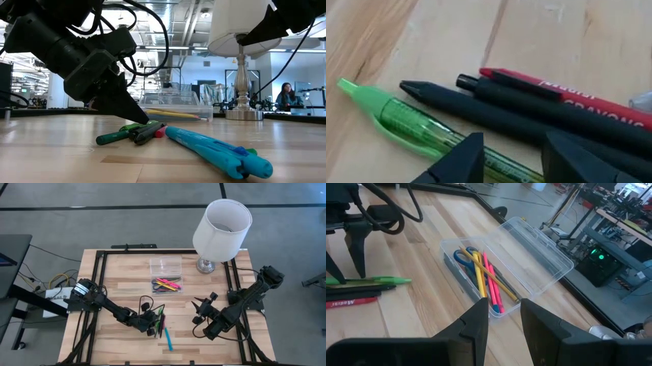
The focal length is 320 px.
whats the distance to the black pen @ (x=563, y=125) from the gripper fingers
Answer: approx. 2.3 centimeters
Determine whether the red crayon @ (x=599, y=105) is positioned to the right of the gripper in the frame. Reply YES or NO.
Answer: YES
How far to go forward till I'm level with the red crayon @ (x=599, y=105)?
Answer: approx. 1.5 centimeters
